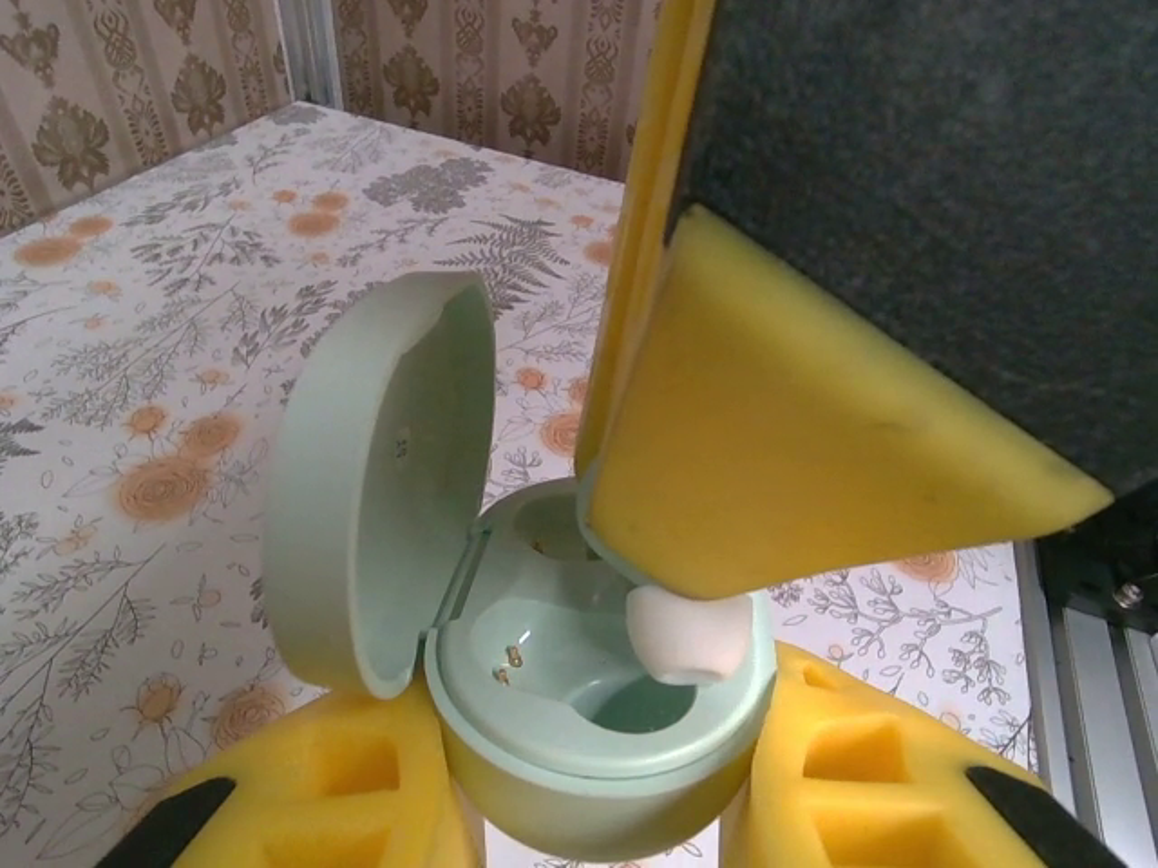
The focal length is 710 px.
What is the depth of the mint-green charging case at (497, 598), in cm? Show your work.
Physical size ~ 5.8 cm
Edges: (299, 378), (703, 827)
Size in the image = sqrt((703 - 299)**2 + (827 - 378)**2) = 604 px
Distance = focal length * physical size / size in the image = 710 * 5.8 / 604 = 6.8 cm
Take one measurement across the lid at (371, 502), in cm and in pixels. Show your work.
Physical size ~ 4.5 cm
Edges: (332, 687), (420, 273)
Size in the image = sqrt((420 - 332)**2 + (687 - 273)**2) = 423 px
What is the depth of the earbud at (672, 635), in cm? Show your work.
Physical size ~ 1.3 cm
Edges: (628, 631), (749, 644)
Size in the image = sqrt((749 - 628)**2 + (644 - 631)**2) = 122 px
Distance = focal length * physical size / size in the image = 710 * 1.3 / 122 = 7.6 cm
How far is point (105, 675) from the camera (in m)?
0.287
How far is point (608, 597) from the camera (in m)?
0.085
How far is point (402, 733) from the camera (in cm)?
6.8
